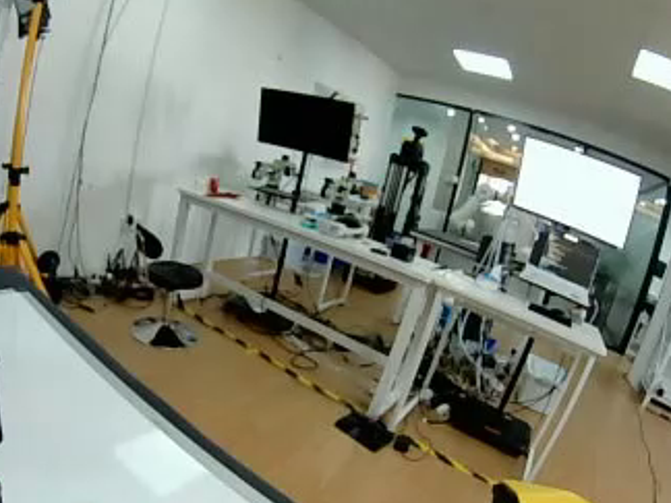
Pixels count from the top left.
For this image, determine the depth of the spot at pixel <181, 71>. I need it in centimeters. Approximately 286.3cm
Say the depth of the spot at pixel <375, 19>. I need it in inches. Approximately 157.3in
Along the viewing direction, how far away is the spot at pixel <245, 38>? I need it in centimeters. Approximately 333.3cm
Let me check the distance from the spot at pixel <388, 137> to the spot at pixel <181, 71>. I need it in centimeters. Approximately 379.2cm
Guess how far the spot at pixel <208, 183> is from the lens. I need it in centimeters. Approximately 279.4cm
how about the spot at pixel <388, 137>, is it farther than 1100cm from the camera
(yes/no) No
